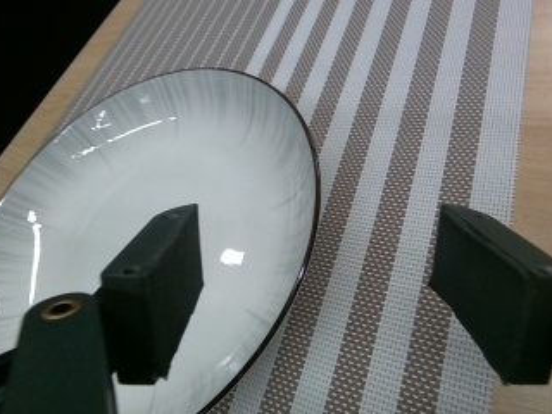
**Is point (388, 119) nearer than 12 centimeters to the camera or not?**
no

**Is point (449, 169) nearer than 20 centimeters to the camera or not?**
yes

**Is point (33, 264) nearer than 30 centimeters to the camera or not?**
yes

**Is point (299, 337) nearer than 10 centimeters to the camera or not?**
no

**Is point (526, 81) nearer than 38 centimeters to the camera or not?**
yes

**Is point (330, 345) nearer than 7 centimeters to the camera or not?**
no

